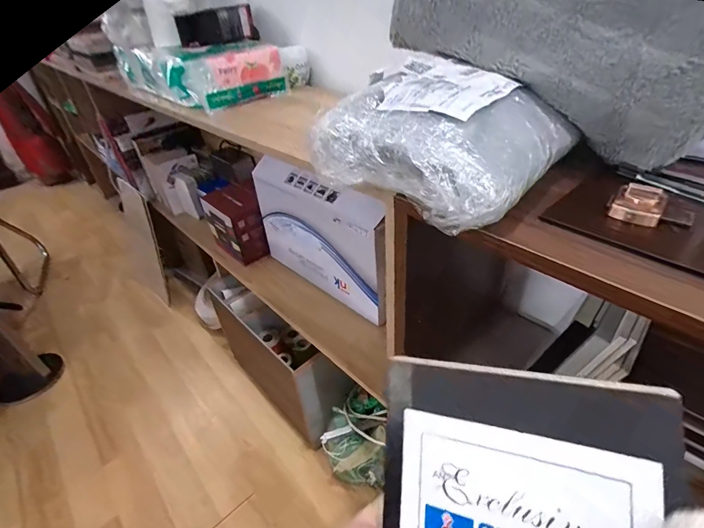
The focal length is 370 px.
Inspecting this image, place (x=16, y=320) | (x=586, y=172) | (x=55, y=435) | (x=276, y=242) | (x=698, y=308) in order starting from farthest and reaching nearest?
(x=16, y=320) > (x=55, y=435) > (x=276, y=242) > (x=586, y=172) > (x=698, y=308)

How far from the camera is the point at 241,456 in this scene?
1.302 m

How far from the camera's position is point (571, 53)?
349mm

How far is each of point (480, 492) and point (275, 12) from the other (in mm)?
1167

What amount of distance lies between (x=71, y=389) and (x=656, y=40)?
5.574ft

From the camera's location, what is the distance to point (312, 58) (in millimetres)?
1164

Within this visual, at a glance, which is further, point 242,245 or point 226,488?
point 226,488

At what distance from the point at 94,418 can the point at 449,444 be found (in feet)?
4.900

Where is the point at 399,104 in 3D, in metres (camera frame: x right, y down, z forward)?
(0.048, -0.160, 0.368)

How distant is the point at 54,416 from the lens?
1.237 meters

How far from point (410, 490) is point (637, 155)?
1.277 ft

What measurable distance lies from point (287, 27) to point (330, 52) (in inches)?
7.56

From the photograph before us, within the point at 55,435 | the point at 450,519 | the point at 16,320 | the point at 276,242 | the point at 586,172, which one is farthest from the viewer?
the point at 16,320

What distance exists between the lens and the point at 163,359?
144.0 cm

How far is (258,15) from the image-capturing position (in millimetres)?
956

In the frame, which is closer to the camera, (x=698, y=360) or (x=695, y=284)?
(x=695, y=284)

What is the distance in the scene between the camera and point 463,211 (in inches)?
12.03

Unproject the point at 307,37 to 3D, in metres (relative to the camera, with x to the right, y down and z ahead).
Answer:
(-0.135, -0.689, 1.117)

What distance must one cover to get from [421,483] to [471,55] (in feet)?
1.433

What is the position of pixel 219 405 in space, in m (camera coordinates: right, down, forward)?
(-0.476, 0.509, 1.321)

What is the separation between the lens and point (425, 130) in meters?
0.331

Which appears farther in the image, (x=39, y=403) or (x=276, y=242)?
(x=39, y=403)

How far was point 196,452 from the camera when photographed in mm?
1278
